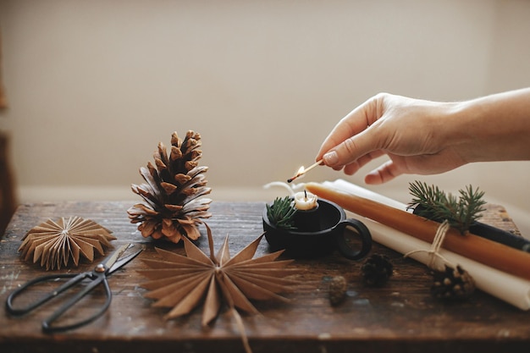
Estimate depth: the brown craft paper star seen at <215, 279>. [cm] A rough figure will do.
approximately 69 centimeters
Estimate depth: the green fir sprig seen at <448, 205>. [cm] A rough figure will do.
approximately 73 centimeters
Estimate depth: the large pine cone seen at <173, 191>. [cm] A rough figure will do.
approximately 77 centimeters
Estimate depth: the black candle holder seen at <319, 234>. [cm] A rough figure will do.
approximately 74 centimeters
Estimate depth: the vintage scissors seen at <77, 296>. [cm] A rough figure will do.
approximately 66 centimeters
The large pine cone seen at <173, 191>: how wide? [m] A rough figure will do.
approximately 0.09 meters
